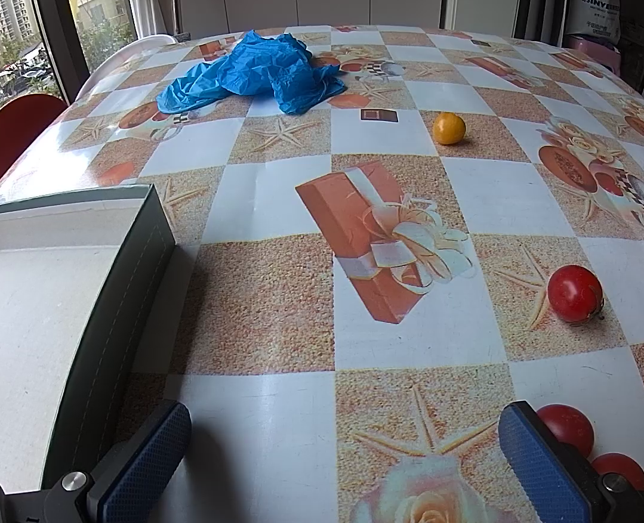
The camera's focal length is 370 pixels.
The distance from the camera to pixel (439, 333) is thirteen centimetres.
The depth at pixel (352, 455) is ten centimetres.
Comparing how far pixel (339, 61) and pixel (74, 225) are from the camera, the farther is pixel (339, 61).
